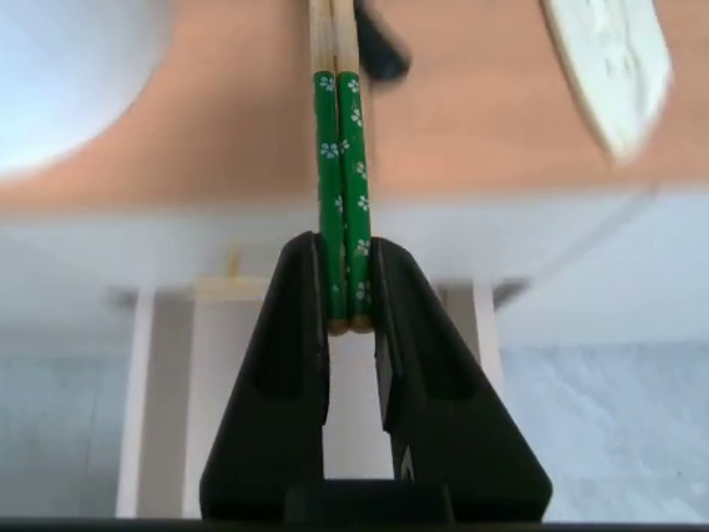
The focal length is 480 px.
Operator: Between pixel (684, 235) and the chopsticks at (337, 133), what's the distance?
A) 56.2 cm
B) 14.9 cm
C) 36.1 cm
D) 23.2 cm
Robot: D
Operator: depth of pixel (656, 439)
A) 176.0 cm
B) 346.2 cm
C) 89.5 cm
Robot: C
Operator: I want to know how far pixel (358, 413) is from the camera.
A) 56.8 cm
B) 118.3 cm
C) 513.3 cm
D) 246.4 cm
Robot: A
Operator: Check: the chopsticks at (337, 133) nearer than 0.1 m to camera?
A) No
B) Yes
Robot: A
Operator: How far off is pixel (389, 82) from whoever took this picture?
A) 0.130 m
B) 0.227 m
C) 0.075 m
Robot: B
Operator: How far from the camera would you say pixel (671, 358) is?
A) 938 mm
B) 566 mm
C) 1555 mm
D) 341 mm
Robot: A
